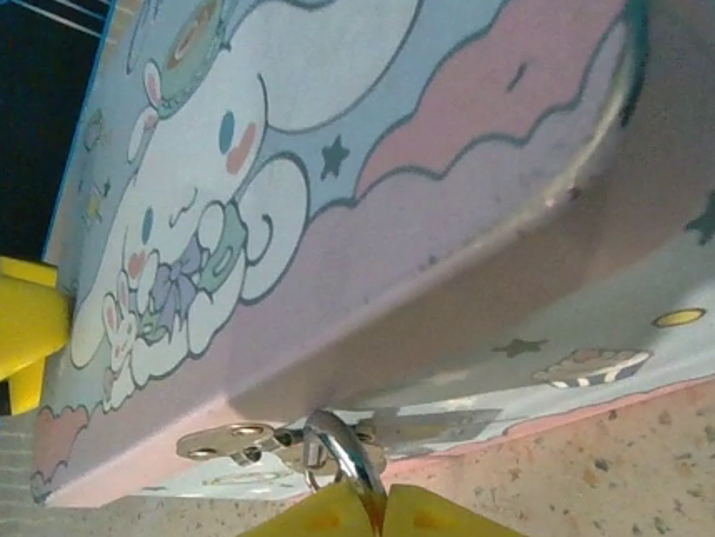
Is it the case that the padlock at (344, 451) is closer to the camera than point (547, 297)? No.
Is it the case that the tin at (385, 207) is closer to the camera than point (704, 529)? Yes.
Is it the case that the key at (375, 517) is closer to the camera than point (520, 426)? Yes.
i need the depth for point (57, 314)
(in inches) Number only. 6.4
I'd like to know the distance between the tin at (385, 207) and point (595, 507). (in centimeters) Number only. 8.4
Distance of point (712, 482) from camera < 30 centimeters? Yes.
